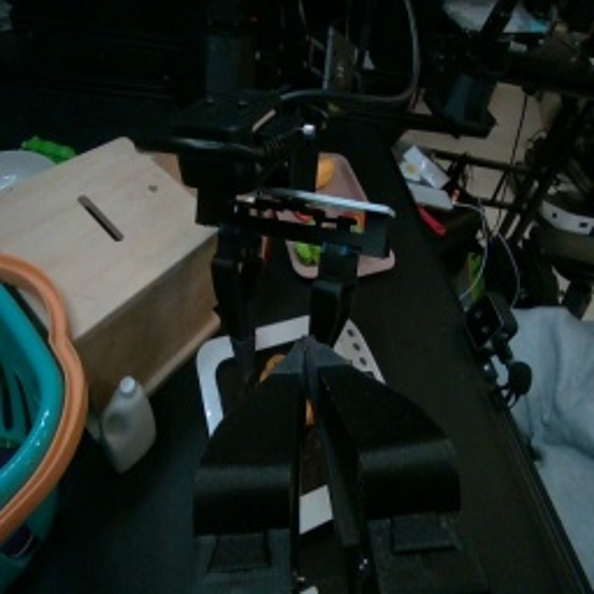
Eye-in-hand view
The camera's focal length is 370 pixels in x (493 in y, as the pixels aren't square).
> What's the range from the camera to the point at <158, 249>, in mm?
310
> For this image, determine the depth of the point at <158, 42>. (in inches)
32.5
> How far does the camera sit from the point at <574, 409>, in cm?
63.3
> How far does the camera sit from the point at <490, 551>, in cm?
33.6
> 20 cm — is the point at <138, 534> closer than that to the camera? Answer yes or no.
No
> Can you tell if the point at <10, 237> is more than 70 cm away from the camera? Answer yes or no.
No
